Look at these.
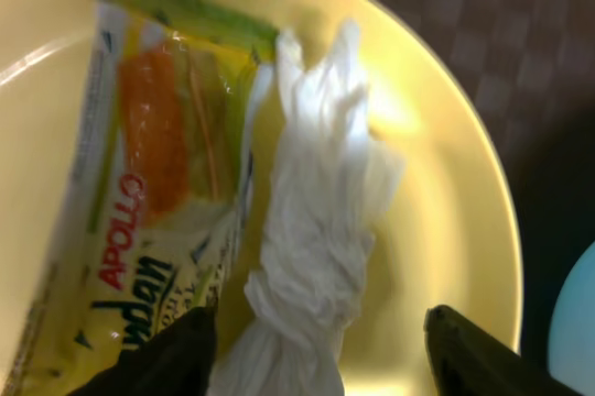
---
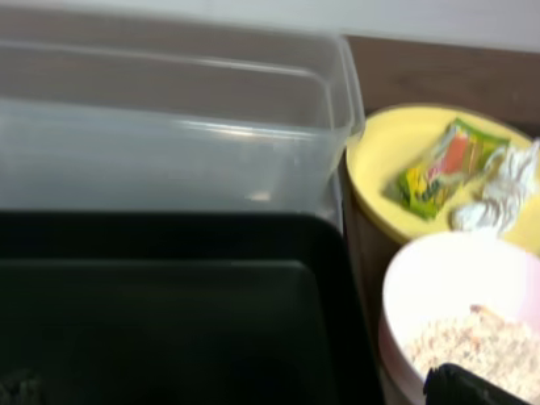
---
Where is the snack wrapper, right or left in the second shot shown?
right

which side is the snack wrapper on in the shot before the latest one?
left

